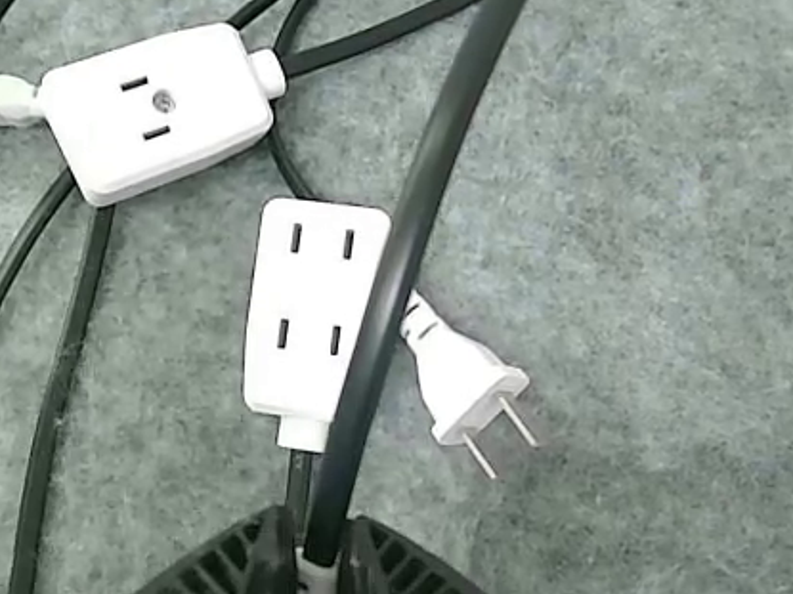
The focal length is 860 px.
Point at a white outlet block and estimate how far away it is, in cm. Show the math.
Position in the image: (142, 113)
Edge pixels: (59, 145), (277, 63)
Size in pixels = sqrt((277 - 59)^2 + (145 - 63)^2) = 233 px
Actual size: about 5.7 cm
Distance from the camera = focal length * actual size / size in pixels = 860 * 5.7 / 233 = 21.0 cm
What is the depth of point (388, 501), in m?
0.206
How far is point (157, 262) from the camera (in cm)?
22.3
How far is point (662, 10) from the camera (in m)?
0.237
